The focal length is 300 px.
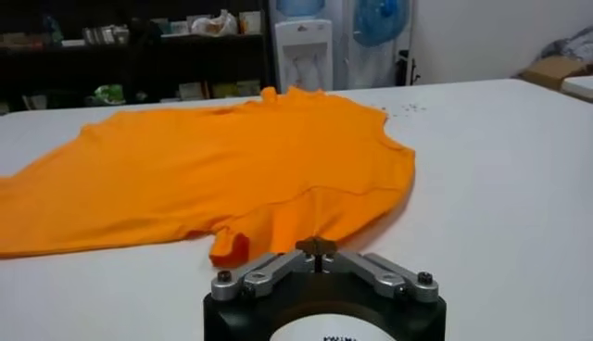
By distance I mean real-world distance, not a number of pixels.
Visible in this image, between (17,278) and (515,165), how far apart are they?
51.2cm

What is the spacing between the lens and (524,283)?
216mm

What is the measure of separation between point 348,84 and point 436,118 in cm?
149.4

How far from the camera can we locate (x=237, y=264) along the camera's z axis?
24.7 cm

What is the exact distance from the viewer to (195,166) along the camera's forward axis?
402 millimetres

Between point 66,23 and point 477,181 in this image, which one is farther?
point 66,23

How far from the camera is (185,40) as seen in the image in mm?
1621

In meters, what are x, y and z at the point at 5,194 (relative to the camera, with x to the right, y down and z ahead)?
(-0.368, 0.028, 0.376)

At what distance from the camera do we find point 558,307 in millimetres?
199

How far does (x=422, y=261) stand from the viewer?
241 millimetres

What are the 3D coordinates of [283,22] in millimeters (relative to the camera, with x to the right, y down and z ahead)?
(-84, -785, 1594)

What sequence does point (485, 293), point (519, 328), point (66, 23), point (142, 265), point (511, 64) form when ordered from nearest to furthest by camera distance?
point (519, 328) < point (485, 293) < point (142, 265) < point (66, 23) < point (511, 64)

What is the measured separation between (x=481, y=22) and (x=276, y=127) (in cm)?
203.7

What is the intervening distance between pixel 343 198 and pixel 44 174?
0.410m

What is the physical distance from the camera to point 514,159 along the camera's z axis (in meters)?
0.369

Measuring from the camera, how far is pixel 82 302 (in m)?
0.227

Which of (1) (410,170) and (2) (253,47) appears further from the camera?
(2) (253,47)

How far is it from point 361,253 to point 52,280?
257mm

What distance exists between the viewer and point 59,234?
0.967 ft

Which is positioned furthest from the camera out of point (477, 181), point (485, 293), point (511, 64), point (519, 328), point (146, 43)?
point (511, 64)

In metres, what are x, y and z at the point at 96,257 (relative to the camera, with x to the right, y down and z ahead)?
(-0.181, 0.076, 0.268)

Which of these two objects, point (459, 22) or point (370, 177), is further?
point (459, 22)

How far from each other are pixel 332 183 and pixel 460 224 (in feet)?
0.438
